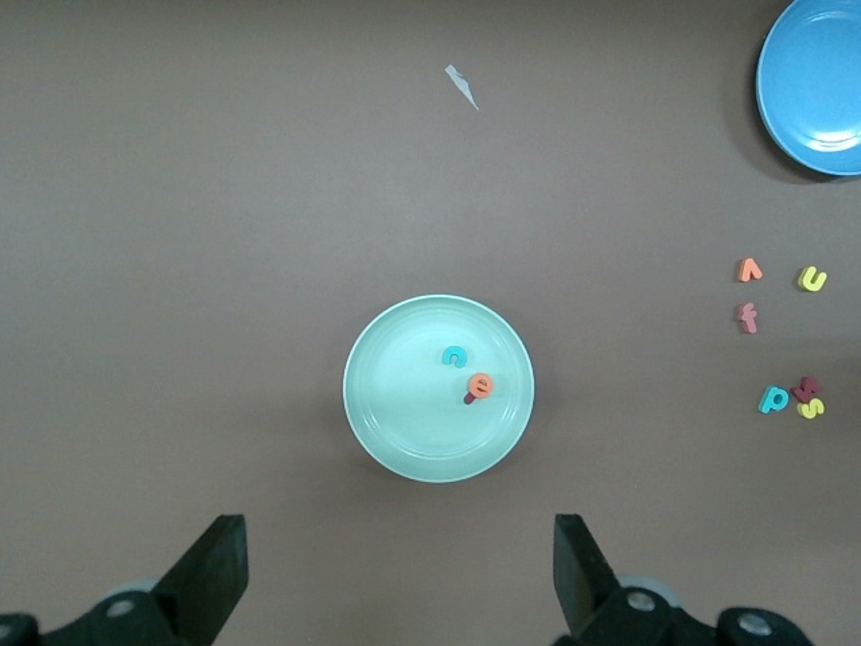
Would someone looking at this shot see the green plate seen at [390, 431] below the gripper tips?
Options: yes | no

no

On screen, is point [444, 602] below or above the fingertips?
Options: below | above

below

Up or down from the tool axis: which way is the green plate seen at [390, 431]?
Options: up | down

down

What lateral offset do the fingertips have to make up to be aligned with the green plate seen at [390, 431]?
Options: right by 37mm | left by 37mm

left by 37mm

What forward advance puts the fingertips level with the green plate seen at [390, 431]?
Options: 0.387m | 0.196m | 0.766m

0.387m

